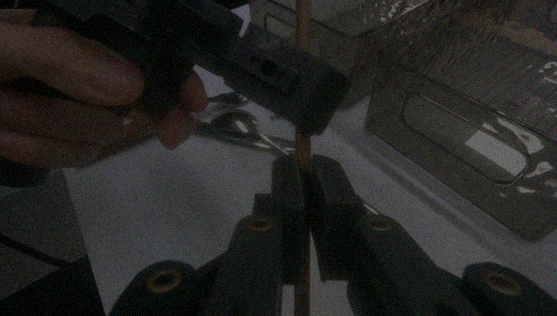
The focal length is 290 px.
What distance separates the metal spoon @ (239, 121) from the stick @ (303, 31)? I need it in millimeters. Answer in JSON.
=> {"answer_mm": 174}
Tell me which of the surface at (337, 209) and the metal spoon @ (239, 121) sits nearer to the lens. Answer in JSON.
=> {"answer": "surface at (337, 209)"}
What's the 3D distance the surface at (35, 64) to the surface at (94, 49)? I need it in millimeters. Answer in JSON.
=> {"answer_mm": 21}
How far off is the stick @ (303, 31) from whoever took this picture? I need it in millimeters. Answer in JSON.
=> {"answer_mm": 106}
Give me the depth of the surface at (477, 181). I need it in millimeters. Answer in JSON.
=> {"answer_mm": 195}
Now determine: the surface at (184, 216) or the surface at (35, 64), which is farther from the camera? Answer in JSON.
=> {"answer": "surface at (184, 216)"}
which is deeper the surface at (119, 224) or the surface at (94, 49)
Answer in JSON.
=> {"answer": "surface at (119, 224)"}
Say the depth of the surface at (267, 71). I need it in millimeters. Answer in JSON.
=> {"answer_mm": 100}
